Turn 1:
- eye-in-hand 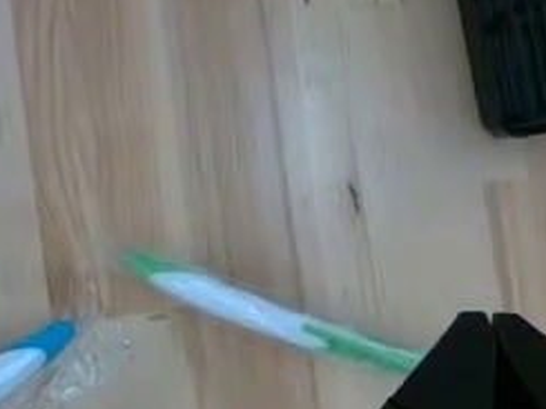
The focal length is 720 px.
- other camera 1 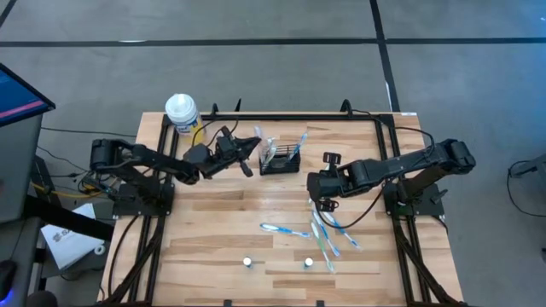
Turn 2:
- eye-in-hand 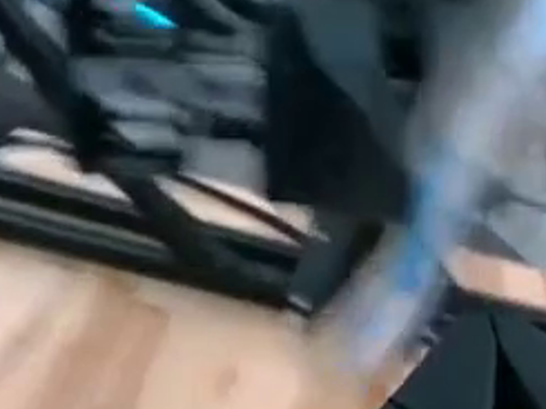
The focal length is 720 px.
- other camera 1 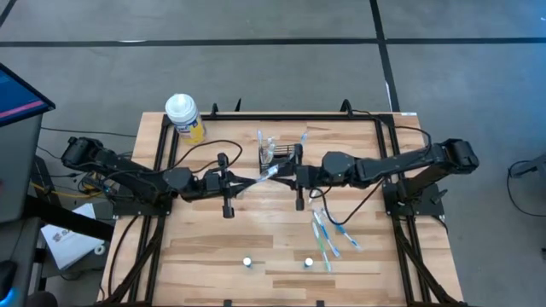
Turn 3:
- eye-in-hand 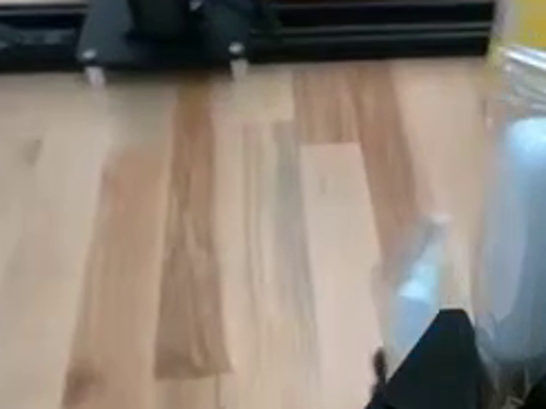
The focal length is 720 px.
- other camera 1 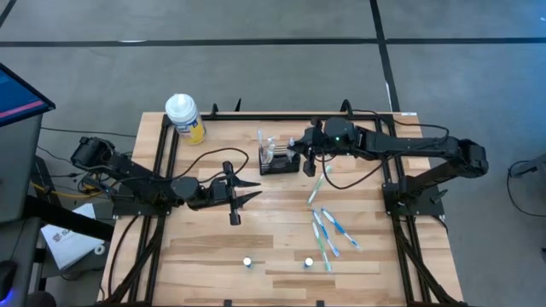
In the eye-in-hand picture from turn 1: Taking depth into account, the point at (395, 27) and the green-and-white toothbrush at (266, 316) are 116 mm apart.
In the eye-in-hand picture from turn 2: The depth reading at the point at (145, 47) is 215 mm.
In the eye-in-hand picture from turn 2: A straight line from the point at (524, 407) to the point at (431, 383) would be 11 mm long.
